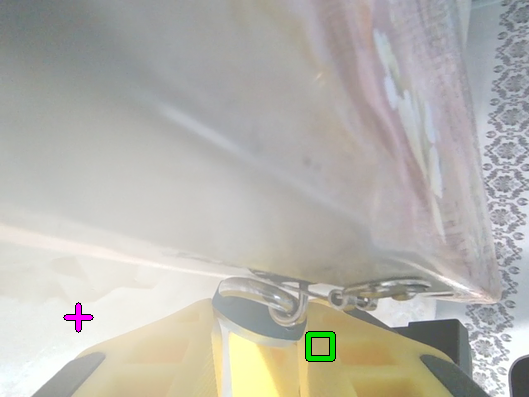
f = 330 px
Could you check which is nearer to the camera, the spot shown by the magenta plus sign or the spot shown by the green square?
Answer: The spot shown by the green square.
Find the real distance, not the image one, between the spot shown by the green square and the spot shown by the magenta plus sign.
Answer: 0.106 metres.
